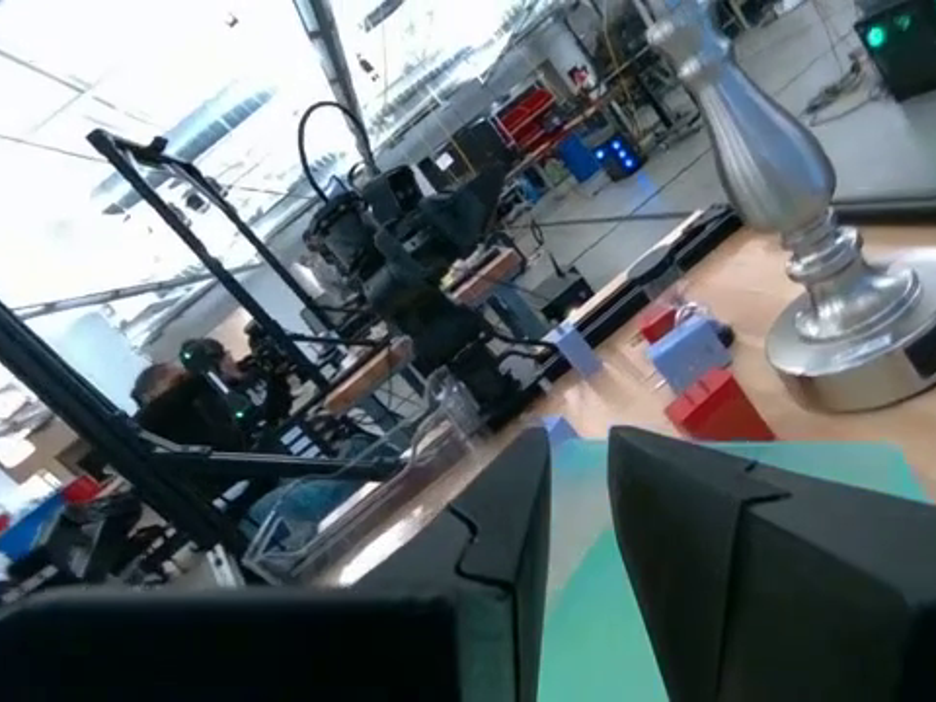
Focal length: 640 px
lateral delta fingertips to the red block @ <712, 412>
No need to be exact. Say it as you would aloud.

Right: one hundred five millimetres.

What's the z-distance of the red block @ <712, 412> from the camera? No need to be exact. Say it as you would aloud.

Three hundred ninety-seven millimetres.

